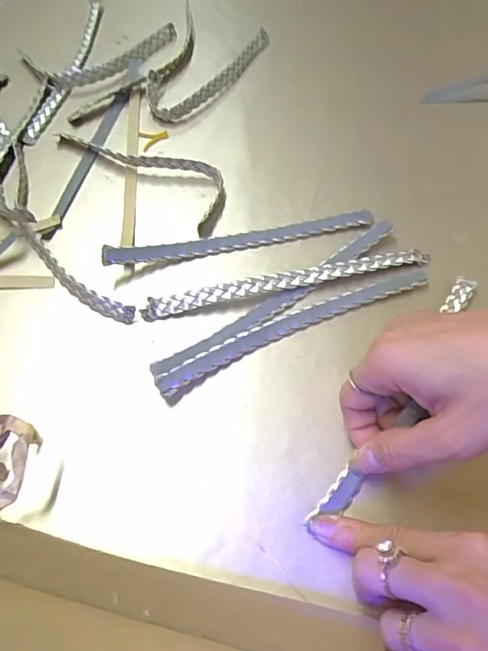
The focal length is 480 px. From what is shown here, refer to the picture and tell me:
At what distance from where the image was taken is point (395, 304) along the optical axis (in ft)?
1.038

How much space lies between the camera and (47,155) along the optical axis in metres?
0.367

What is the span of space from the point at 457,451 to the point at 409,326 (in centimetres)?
6.2

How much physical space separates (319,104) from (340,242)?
0.147m

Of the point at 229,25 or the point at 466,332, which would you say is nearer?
the point at 466,332

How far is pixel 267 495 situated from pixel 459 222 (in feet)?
0.784

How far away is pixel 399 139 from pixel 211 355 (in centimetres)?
24.9

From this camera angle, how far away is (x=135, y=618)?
21.8cm

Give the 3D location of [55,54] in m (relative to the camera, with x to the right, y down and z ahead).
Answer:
(-0.165, -0.237, 0.416)

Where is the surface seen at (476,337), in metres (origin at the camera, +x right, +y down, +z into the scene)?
(0.105, 0.006, 0.215)

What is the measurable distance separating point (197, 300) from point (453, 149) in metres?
0.247

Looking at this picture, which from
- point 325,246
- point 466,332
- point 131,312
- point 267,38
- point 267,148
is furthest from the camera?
point 267,38

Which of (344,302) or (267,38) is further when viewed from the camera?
(267,38)

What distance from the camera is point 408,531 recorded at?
22.4 cm

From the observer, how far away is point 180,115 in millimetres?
386

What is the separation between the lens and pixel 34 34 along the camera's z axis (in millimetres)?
424

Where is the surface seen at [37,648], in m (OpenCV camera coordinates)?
(-0.074, 0.116, 0.171)

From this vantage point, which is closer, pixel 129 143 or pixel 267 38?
pixel 129 143

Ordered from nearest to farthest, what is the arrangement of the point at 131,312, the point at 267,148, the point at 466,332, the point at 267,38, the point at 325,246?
1. the point at 466,332
2. the point at 131,312
3. the point at 325,246
4. the point at 267,148
5. the point at 267,38

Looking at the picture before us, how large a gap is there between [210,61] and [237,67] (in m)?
0.030

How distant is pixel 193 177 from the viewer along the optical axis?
361mm

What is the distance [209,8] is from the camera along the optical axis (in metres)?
0.454

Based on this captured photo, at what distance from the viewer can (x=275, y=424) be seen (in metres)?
0.275
